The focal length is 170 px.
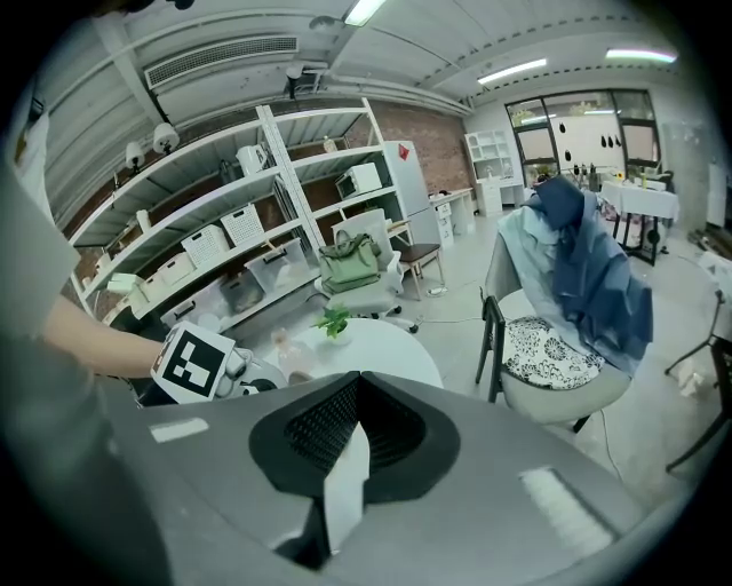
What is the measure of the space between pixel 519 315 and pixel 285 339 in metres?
1.40

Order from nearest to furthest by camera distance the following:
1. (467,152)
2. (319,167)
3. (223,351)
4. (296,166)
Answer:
(223,351), (296,166), (319,167), (467,152)

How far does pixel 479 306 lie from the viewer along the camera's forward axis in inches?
46.75

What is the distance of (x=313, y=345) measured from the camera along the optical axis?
428 mm

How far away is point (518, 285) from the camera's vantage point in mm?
482

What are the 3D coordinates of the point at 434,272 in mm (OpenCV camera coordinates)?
(784, -171, 1848)

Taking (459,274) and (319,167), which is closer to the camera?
(319,167)

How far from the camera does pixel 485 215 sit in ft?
9.98

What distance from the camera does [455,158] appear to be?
287.1cm

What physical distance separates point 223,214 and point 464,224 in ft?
10.58

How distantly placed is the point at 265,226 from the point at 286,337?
1693mm

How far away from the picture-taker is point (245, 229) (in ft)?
3.32

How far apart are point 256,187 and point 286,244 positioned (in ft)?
1.92

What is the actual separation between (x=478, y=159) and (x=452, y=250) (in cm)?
257.2

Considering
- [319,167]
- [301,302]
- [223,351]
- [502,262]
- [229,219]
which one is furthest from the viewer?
[301,302]

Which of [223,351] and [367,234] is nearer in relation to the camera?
[223,351]

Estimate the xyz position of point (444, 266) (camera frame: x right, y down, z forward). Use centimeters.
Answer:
(93.6, -25.8, 189.7)

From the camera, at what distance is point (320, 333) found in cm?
46.2

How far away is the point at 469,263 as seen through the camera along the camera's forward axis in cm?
175.2

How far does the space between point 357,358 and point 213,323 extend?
108.0 centimetres

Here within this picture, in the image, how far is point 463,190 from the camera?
7.623 feet

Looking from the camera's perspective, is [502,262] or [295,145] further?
[295,145]

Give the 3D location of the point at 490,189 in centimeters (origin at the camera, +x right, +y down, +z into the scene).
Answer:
(253.3, -198.3, 274.0)
